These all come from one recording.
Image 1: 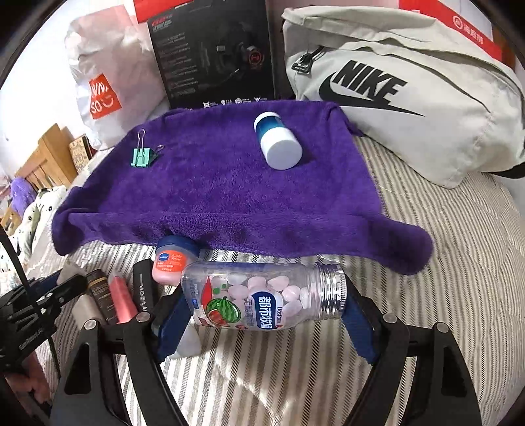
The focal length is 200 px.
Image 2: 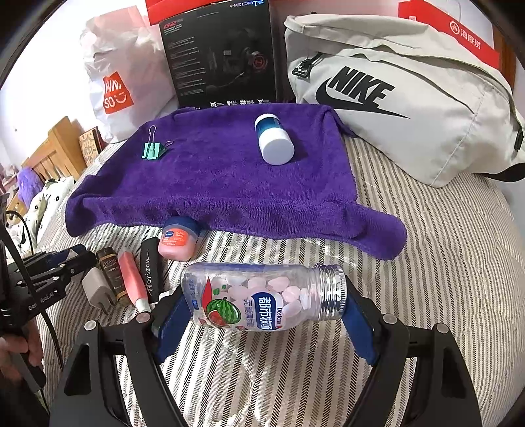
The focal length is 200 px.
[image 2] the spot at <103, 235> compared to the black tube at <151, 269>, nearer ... The black tube at <151, 269>
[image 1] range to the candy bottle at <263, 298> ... 89 millimeters
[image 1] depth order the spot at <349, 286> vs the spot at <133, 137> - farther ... The spot at <133, 137>
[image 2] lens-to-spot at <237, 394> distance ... 96 millimeters
